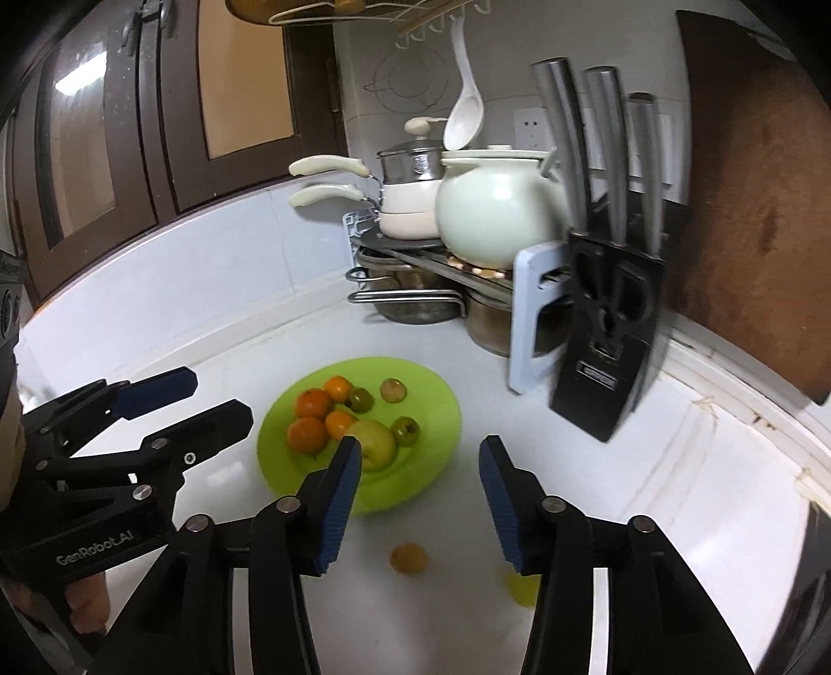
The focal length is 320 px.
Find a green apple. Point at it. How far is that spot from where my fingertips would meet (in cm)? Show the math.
Where the fingertips would meet: pixel (422, 444), depth: about 12.9 cm
Green apple: pixel (379, 448), depth: about 27.1 cm
Ahead = object depth - fingertip depth = 27.1 - 12.9 = 14.2 cm
Right of the fingertips: about -3.7 cm
Down from the fingertips: about 4.4 cm
Straight-line distance = sqrt(ahead^2 + right^2 + down^2) = sqrt(14.2^2 + (-3.7)^2 + 4.4^2) = 15.3 cm
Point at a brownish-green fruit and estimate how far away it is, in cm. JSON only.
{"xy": [405, 430], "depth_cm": 30.1}
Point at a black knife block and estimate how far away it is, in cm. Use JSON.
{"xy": [601, 388], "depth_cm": 27.1}
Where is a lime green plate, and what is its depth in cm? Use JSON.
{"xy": [431, 404], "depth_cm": 34.6}
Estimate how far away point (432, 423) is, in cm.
32.5
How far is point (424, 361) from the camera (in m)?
0.436
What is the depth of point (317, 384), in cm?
39.0
